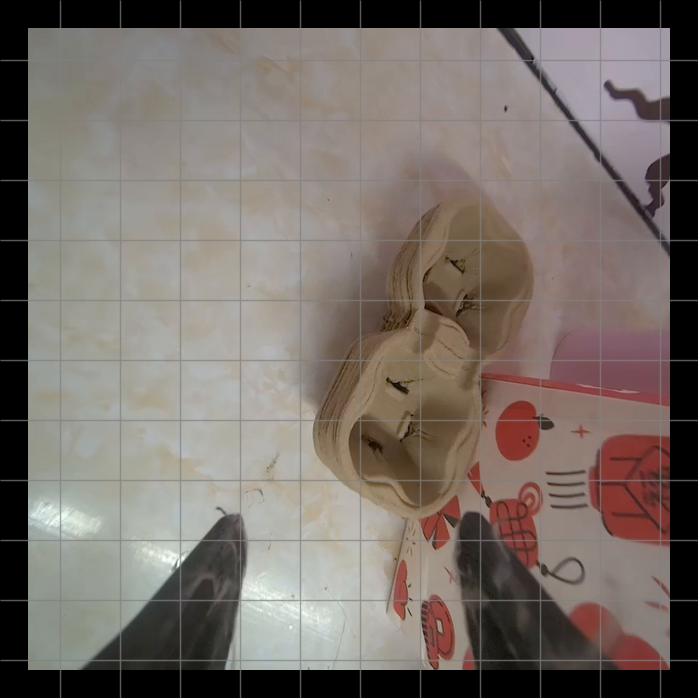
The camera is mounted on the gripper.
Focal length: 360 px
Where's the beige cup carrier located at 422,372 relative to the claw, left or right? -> right
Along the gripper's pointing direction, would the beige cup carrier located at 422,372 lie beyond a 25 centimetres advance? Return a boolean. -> false
